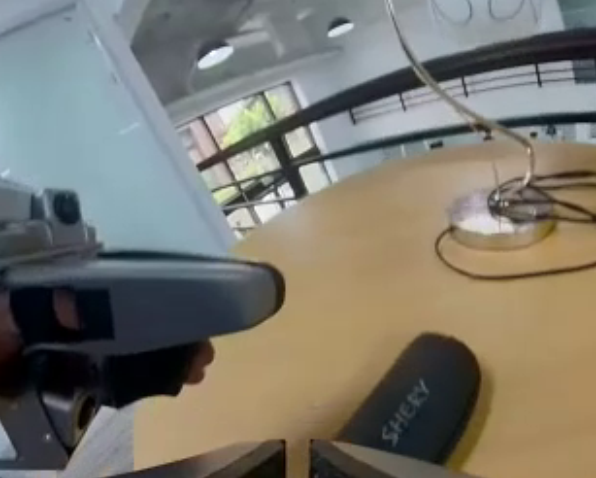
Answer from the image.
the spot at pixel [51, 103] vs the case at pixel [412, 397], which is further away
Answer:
spot at pixel [51, 103]
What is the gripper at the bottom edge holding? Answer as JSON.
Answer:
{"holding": null}
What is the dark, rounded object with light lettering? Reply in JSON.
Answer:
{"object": "a case, probably for eyeglasses"}
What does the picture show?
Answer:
A tilted wrist-camera view of a round wooden table with a dark case marked "SHERY" and a metal disc-shaped base with a black cord, with another gripper-like device at the left and railings and windows behind.
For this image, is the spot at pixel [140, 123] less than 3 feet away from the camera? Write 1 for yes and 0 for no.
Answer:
0
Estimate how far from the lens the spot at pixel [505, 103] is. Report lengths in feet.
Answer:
13.9
